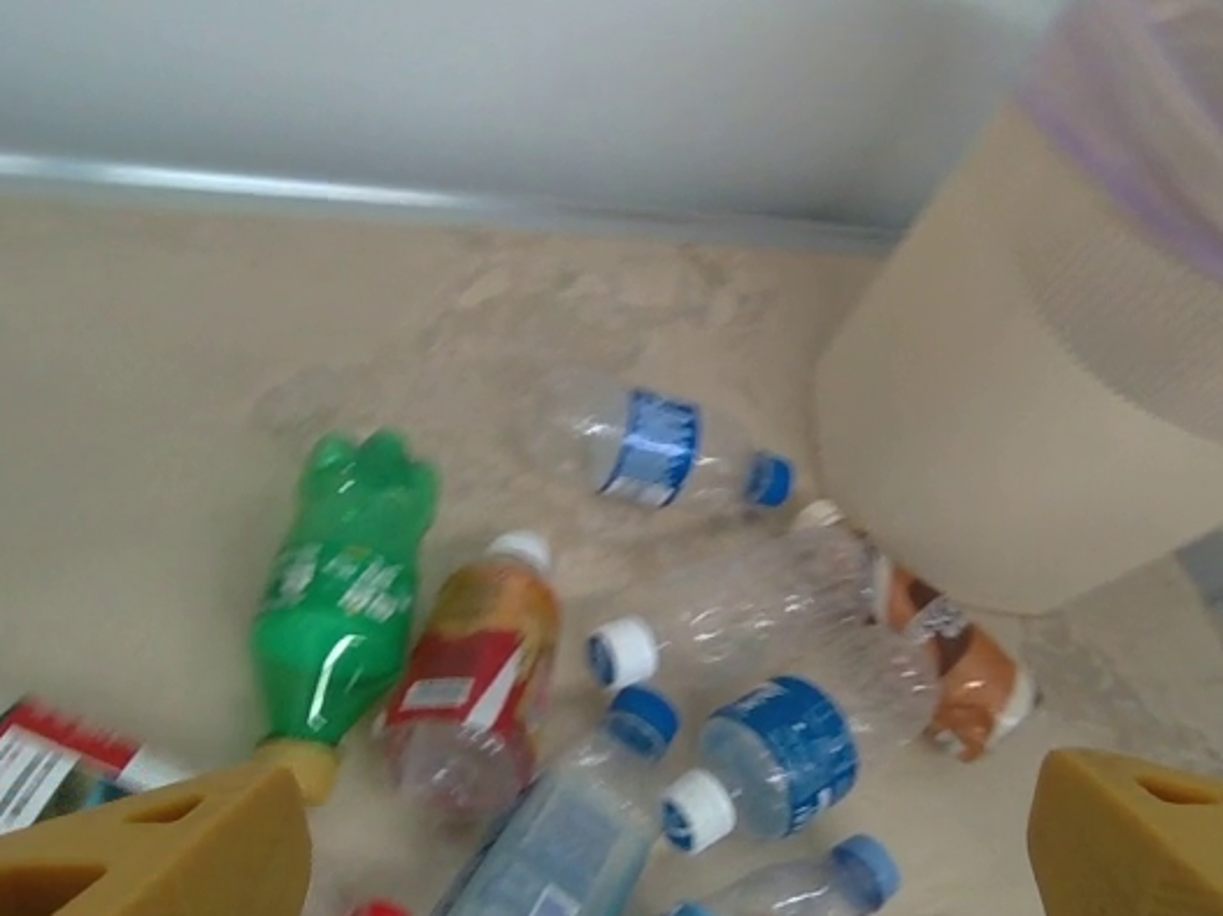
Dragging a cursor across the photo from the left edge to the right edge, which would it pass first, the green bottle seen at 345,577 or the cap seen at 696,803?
the green bottle
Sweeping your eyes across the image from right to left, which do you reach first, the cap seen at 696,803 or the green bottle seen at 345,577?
the cap
